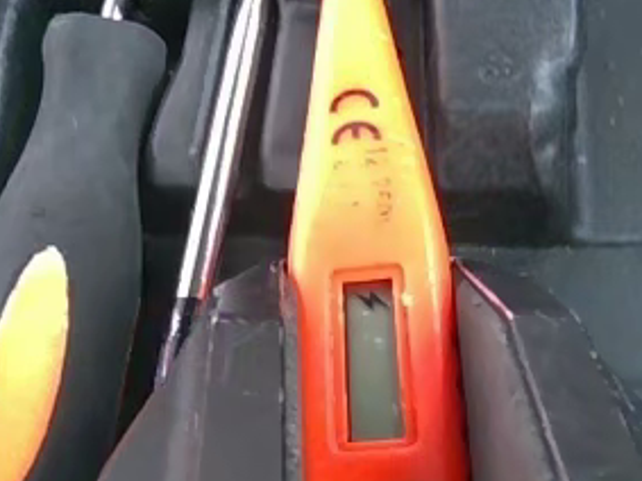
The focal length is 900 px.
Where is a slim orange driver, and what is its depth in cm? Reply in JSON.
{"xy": [355, 85], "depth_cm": 9.9}
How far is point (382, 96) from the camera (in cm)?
9.9
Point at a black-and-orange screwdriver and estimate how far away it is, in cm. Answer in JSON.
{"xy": [37, 357], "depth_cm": 10.5}
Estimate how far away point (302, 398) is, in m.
0.084
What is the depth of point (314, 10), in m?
0.123
